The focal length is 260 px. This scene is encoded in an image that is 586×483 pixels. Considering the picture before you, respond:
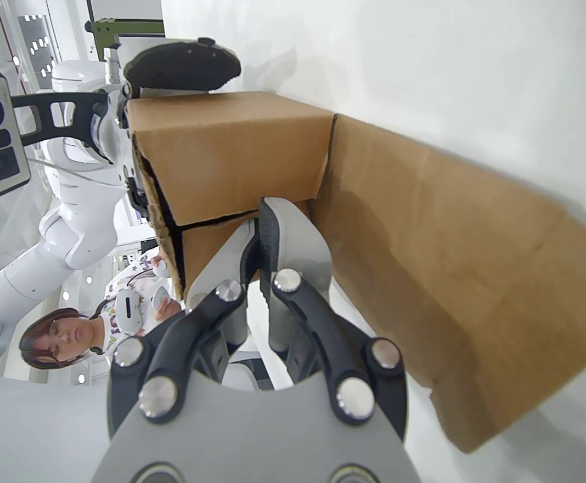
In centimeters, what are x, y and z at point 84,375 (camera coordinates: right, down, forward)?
(-332.5, 216.3, 399.1)

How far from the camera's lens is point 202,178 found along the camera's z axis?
3.93 inches

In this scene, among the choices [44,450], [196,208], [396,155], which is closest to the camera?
[396,155]

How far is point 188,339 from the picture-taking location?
0.073 metres

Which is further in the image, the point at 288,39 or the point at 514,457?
the point at 288,39

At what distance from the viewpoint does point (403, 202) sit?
0.286ft

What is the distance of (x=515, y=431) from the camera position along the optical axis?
0.073 meters

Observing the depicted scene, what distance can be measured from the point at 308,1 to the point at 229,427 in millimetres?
146

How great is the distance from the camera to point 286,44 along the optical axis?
0.119 m

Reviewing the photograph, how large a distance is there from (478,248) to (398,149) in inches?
1.44

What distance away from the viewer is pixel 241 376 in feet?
1.794

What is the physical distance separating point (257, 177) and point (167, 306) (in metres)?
0.939

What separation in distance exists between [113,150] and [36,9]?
702.2 cm

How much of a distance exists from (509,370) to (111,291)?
3.853ft

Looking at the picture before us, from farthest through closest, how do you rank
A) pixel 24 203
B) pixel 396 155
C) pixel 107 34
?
pixel 24 203
pixel 107 34
pixel 396 155

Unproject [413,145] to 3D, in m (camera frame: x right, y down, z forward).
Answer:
(0.036, -0.029, 0.078)

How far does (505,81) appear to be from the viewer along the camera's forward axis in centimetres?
5.2

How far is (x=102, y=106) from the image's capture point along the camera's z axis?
0.184 metres

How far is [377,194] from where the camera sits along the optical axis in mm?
96

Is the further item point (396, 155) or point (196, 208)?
point (196, 208)

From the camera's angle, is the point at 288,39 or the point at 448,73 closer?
the point at 448,73

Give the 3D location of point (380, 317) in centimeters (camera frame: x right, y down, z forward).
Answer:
(3.6, 3.1, 11.4)

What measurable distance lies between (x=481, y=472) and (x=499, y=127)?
0.107 m
